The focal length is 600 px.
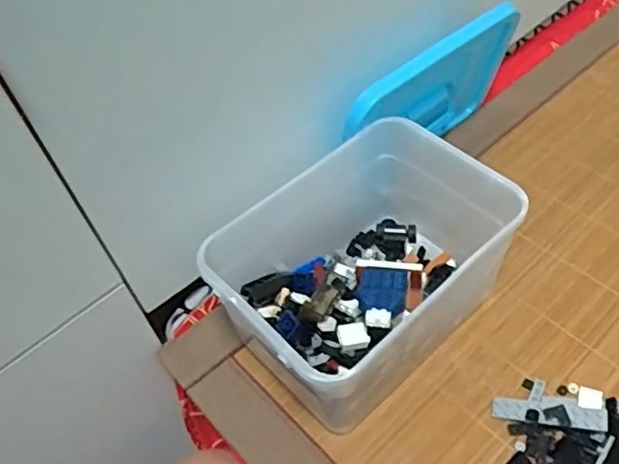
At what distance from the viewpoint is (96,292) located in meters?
0.439

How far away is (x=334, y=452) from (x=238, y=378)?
0.102 meters

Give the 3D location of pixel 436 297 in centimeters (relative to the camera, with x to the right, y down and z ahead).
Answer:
(8.6, 4.4, 40.3)

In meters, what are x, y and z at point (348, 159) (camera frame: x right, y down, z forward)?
(0.032, -0.060, 0.500)

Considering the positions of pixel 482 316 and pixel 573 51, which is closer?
pixel 482 316

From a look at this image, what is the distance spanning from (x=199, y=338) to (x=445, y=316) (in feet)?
0.692

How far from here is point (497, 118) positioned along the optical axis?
65.4 cm

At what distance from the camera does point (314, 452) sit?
0.448 m

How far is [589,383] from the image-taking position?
45.7 cm

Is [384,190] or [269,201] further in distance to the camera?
[384,190]

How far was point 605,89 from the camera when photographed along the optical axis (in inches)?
26.55

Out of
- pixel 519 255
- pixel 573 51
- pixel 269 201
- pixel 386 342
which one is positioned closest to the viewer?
pixel 386 342

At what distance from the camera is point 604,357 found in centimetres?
46.8

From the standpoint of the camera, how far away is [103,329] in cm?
48.5

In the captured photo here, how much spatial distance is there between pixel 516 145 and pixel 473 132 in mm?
47

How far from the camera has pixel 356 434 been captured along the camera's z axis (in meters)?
0.456

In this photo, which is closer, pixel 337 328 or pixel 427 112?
pixel 337 328

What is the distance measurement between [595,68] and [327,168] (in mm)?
414

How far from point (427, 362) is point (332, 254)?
0.135 metres

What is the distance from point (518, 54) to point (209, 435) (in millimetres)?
565

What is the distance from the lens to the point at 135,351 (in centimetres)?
51.2

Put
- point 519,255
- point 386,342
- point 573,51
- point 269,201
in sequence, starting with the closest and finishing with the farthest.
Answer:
1. point 386,342
2. point 269,201
3. point 519,255
4. point 573,51

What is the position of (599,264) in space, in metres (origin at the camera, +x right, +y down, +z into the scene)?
(0.260, 0.029, 0.529)
